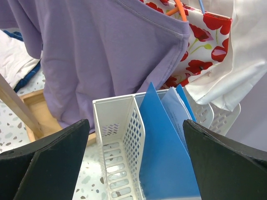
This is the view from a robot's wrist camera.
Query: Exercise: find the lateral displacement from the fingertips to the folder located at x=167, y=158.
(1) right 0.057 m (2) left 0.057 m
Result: 1
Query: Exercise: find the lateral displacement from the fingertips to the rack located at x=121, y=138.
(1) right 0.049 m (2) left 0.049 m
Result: 2
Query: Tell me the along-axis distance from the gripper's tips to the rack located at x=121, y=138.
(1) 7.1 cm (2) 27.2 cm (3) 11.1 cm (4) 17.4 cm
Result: 4
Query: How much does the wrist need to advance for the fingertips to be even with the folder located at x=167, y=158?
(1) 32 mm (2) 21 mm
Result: 1
